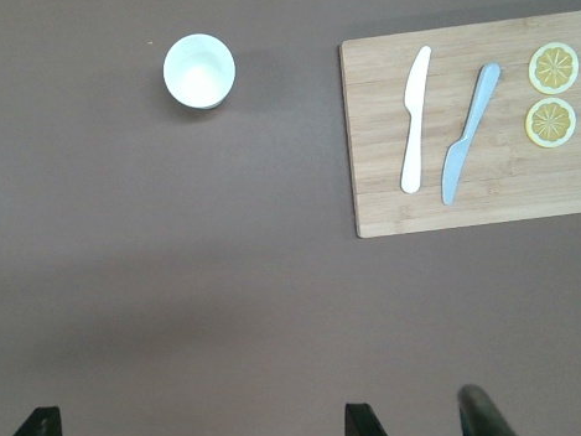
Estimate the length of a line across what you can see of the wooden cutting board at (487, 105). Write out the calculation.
Physical span ≈ 23.7 cm
Edges: (478, 23), (501, 220)
Apparent span = √((501 − 478)² + (220 − 23)²) = 198 px
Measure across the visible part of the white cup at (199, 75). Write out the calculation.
Physical span ≈ 8.6 cm
Edges: (199, 34), (199, 108)
Apparent span = 108 − 34 = 74 px
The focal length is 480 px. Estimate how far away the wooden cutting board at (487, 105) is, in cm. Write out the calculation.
Distance = focal length × physical span / apparent span = 480 × 23.7 / 198 = 57.5 cm
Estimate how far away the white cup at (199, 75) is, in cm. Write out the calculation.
Distance = focal length × physical span / apparent span = 480 × 8.6 / 74 = 55.8 cm
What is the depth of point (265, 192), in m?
0.602
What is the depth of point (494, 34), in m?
0.563
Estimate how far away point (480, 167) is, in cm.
58.1
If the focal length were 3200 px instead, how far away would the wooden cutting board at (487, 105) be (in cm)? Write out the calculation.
Distance = focal length × physical span / apparent span = 3200 × 23.7 / 198 = 383.0 cm
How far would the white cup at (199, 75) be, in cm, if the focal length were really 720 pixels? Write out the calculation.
Distance = focal length × physical span / apparent span = 720 × 8.6 / 74 = 83.7 cm
